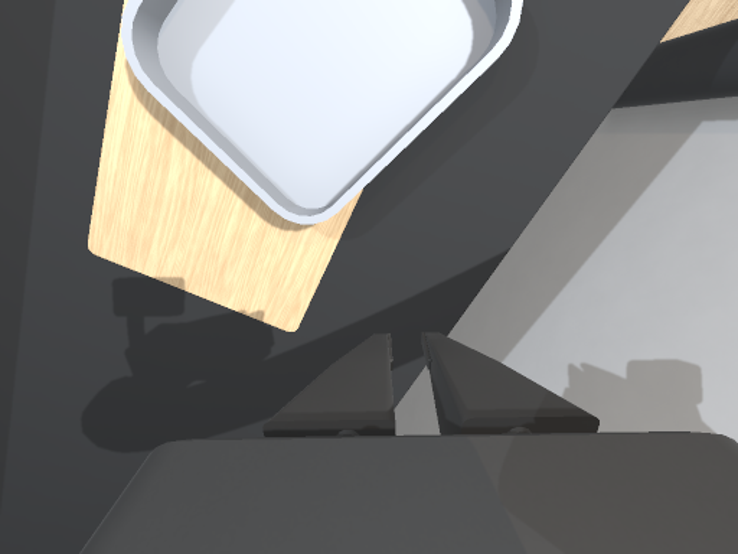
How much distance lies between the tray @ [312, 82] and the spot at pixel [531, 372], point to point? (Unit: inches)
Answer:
22.7 inches.
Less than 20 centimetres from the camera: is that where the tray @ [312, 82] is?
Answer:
Nope.
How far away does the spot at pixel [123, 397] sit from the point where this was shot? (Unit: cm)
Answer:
44.0 centimetres.
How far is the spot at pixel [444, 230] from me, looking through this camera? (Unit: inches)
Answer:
13.6 inches.
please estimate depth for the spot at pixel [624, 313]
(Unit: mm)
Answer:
485 millimetres.
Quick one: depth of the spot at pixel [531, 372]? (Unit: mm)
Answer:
601 millimetres.
